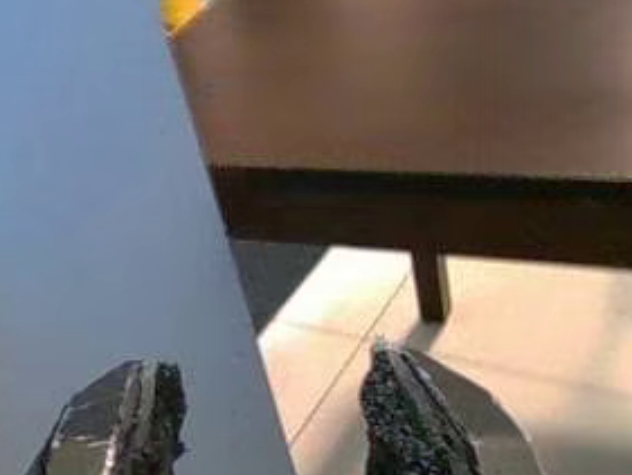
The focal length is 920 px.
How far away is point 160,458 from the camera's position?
0.306 feet

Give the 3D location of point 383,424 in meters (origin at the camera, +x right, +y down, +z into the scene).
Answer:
(0.007, 0.020, 0.099)

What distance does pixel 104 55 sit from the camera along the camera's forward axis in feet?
1.45

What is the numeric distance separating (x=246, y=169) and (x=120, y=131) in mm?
120

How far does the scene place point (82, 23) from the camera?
42.5 cm

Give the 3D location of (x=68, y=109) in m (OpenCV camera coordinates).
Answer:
(-0.116, -0.061, 0.421)

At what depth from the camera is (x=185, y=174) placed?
0.51m

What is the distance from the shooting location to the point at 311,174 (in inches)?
21.49

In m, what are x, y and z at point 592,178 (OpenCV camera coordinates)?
(0.133, -0.028, 0.481)

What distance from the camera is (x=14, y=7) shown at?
0.39 metres

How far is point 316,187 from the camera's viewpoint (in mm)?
546

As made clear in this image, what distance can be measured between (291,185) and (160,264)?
9.9 cm

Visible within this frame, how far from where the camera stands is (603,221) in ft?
1.58

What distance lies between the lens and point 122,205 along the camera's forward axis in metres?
0.46
